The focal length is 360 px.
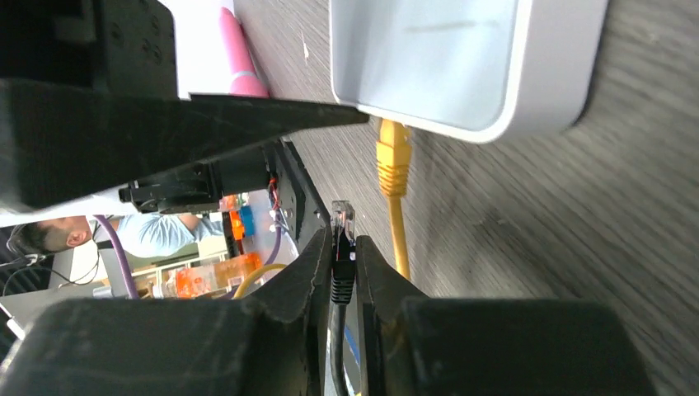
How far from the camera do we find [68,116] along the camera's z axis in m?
0.065

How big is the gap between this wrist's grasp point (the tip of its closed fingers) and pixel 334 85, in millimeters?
66

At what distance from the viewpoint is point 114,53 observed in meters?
0.102

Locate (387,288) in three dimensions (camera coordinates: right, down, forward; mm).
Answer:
(9, 21, 86)

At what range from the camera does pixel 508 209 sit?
0.111 metres

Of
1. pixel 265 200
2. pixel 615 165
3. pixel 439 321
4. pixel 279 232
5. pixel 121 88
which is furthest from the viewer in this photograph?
pixel 265 200

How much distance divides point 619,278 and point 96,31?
0.150 metres

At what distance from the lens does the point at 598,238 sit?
0.086 meters

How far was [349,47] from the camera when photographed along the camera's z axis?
0.135 meters

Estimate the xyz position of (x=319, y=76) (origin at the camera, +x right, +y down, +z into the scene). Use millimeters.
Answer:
(-22, -84, 242)

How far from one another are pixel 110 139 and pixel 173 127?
17 millimetres

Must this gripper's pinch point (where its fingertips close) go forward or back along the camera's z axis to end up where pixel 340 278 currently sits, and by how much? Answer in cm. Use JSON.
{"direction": "back", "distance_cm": 2.0}

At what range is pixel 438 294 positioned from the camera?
0.517ft

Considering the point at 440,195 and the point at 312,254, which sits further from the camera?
the point at 440,195

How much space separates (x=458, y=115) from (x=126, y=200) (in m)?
0.325

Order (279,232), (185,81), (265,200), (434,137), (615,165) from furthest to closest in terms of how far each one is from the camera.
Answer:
(185,81), (265,200), (279,232), (434,137), (615,165)

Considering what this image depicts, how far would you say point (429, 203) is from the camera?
0.151 metres

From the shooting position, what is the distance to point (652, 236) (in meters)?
0.076

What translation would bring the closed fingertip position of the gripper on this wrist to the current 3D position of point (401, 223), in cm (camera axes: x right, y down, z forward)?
(2.4, -0.7, 0.0)

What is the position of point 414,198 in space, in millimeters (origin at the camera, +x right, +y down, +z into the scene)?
(28, 0, 161)

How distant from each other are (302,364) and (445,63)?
0.247 feet

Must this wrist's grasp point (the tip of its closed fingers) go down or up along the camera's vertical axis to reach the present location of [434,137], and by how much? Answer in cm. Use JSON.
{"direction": "up", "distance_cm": 4.1}

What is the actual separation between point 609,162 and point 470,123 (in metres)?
0.033

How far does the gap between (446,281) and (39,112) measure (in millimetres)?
139

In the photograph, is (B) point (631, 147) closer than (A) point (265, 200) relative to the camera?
Yes

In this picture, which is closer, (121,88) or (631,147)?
(631,147)

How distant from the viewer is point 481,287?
0.426ft
